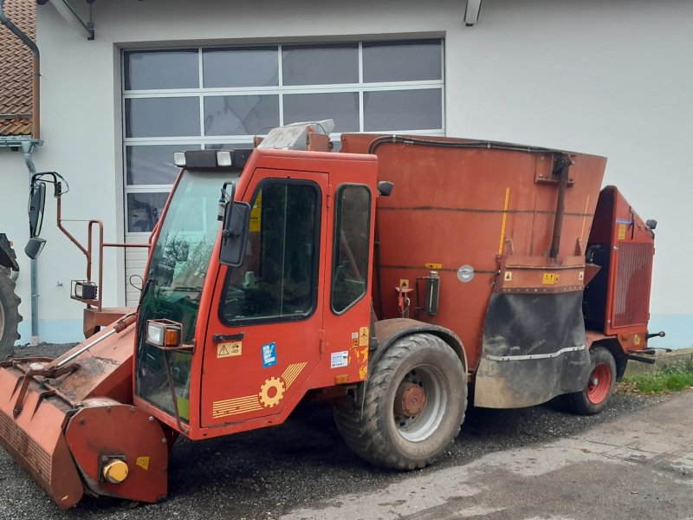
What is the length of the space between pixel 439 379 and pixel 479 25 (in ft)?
19.5

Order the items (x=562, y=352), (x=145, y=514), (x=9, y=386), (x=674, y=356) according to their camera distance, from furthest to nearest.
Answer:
(x=674, y=356) → (x=562, y=352) → (x=9, y=386) → (x=145, y=514)

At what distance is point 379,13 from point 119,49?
370 cm

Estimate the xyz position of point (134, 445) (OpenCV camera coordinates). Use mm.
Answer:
(-1239, 1082, 3889)

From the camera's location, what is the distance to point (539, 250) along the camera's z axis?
5504 millimetres

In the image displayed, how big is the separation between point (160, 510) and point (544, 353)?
3.19 meters

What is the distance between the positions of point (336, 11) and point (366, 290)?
19.5ft

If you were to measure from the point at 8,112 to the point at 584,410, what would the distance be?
8727 millimetres

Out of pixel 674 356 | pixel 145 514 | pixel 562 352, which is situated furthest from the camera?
pixel 674 356

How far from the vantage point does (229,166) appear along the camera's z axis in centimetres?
406

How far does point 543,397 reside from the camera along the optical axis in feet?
17.9

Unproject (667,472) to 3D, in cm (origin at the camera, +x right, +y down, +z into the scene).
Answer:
(233, 154, 482)

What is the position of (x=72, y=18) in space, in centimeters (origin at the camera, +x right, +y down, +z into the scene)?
(-365, -321, 885)

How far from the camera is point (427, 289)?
5.19 meters

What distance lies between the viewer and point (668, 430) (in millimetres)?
6008

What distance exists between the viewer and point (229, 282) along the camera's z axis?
3.82 metres

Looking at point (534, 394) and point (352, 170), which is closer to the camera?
point (352, 170)

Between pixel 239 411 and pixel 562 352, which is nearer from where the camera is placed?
pixel 239 411

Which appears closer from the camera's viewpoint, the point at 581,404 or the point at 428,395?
the point at 428,395

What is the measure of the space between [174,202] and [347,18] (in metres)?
5.69

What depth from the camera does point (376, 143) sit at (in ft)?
16.3

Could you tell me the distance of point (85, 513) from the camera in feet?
12.7

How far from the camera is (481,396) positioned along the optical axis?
518 centimetres
